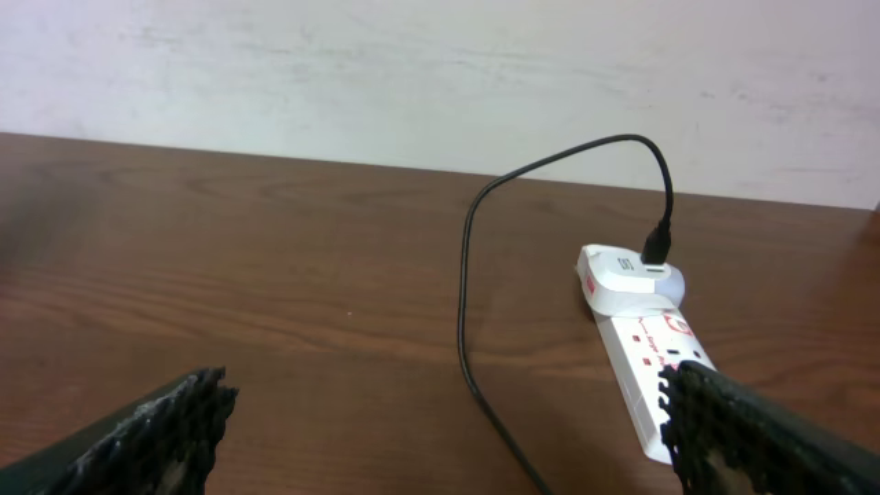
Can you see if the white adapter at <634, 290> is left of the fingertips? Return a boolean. false
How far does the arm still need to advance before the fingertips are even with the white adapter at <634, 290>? 20.9 cm
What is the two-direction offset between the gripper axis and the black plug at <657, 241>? 16.6 cm to the right; 6.5 cm down
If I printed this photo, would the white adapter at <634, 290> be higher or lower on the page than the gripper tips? higher
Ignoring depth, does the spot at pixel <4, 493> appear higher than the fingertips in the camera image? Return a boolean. false
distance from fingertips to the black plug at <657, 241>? 29.6 cm
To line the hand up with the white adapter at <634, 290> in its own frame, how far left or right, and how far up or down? 14.2 cm to the right; 9.3 cm down
